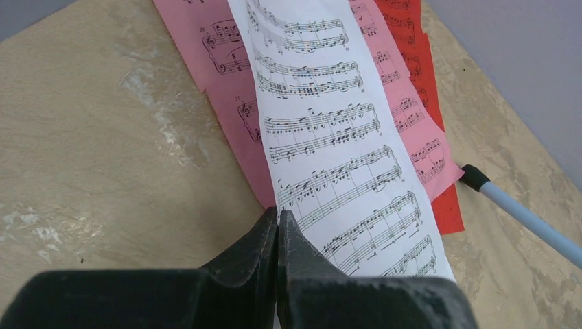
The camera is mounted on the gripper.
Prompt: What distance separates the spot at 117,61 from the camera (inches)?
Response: 7 inches.

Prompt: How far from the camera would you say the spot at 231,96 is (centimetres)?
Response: 21 centimetres.

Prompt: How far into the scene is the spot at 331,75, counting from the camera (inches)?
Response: 10 inches.

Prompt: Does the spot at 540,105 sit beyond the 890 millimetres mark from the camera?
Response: Nope.

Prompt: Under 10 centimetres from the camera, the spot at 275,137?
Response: Nope.

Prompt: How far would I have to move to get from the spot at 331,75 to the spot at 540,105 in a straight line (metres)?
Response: 0.32 metres.

